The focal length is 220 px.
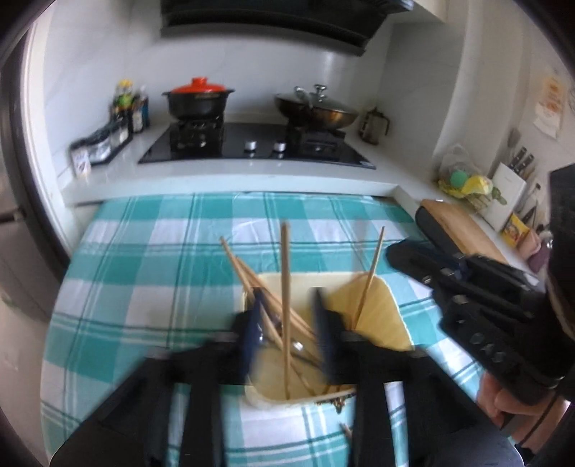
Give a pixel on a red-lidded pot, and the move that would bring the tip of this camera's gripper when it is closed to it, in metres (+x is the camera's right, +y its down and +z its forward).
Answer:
(198, 101), offset (-0.269, -0.457, 0.422)

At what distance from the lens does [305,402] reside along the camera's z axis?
5.30 inches

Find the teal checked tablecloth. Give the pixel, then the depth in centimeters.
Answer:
[144, 273], 32.8 centimeters

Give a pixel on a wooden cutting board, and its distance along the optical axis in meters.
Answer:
(464, 230), 0.467 meters

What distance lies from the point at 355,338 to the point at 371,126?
1.130 meters

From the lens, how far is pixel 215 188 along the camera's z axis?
521 millimetres

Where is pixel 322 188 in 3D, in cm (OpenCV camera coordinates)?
(10.0, -13.5, 59.0)

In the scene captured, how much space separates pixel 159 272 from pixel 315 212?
1.221ft

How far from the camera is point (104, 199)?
0.442 m

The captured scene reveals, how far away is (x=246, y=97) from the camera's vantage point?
33.44 inches

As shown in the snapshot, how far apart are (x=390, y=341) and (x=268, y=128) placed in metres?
0.872

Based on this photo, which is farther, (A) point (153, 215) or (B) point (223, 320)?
(A) point (153, 215)

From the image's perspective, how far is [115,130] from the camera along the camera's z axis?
525 mm

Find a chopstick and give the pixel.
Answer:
(286, 287)

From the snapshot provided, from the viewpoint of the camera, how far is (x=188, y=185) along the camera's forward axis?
19.51 inches

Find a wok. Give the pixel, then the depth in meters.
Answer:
[316,108], 0.597 meters

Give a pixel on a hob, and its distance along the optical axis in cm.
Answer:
(259, 147), 65.0 cm

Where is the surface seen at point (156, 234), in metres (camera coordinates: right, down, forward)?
(-0.264, -0.007, 0.401)

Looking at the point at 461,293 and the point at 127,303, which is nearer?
the point at 461,293

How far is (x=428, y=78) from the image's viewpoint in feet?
1.940

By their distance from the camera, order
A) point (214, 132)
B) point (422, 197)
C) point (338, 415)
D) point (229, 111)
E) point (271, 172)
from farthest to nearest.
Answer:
point (229, 111) → point (214, 132) → point (422, 197) → point (271, 172) → point (338, 415)

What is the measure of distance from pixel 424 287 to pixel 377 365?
43.0cm

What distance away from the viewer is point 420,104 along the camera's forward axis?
0.685 meters
